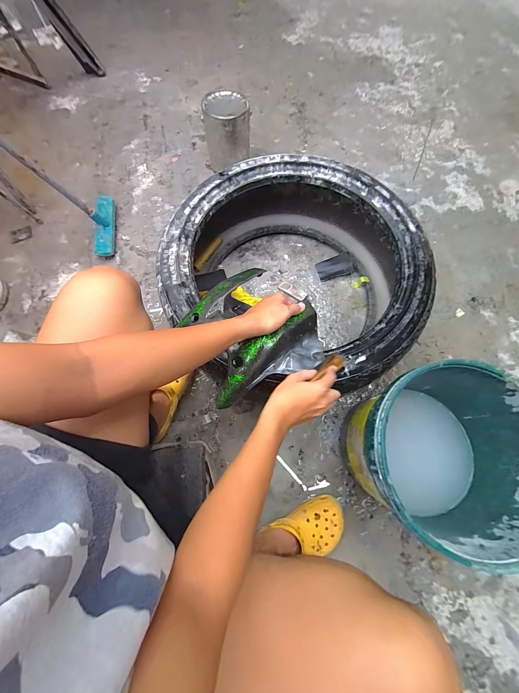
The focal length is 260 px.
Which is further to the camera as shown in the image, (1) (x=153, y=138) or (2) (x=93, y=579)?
(1) (x=153, y=138)

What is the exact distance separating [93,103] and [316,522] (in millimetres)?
1864

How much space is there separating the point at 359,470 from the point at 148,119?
5.285 ft

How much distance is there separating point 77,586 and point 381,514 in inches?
27.91

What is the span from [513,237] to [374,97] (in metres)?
0.905

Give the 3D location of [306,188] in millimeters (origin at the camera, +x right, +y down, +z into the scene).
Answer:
(151, -502, 842)

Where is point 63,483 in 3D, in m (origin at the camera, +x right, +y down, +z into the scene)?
(-0.145, 0.101, 0.195)

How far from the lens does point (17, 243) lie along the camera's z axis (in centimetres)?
94.6

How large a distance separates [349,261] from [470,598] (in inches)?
36.63

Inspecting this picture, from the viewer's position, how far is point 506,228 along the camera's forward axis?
977 millimetres

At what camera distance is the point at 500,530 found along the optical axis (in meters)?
0.450

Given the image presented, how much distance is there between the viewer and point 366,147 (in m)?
1.116

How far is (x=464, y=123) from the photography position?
1188 millimetres

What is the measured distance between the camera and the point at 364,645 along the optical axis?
23.6cm

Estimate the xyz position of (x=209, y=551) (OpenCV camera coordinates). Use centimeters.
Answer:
(-5.0, 20.4, 26.4)

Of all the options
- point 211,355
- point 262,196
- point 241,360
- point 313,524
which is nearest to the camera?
point 211,355

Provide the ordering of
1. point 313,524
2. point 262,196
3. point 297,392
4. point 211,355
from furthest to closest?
point 262,196
point 313,524
point 297,392
point 211,355

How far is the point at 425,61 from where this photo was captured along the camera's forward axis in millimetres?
1343

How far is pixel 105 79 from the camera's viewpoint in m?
1.261

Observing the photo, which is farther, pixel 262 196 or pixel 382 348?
pixel 262 196

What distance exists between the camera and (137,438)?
0.414 m

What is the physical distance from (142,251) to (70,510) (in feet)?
2.982

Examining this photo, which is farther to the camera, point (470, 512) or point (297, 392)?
point (470, 512)
